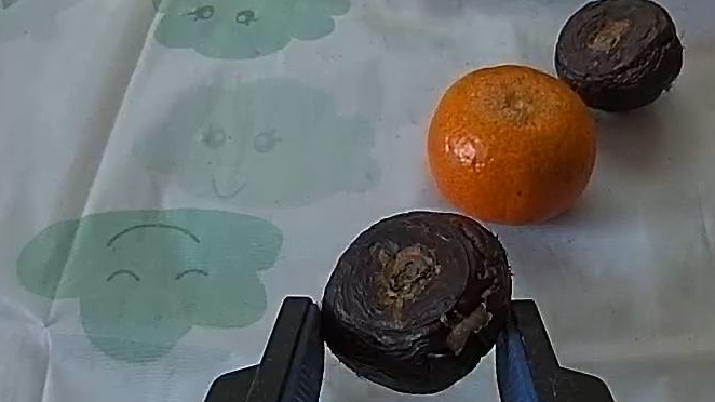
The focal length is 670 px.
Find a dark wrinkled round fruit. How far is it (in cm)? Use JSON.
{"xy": [417, 297], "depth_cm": 11.2}
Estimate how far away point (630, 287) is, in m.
0.159
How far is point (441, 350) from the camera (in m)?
0.107
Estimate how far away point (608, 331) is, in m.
0.152
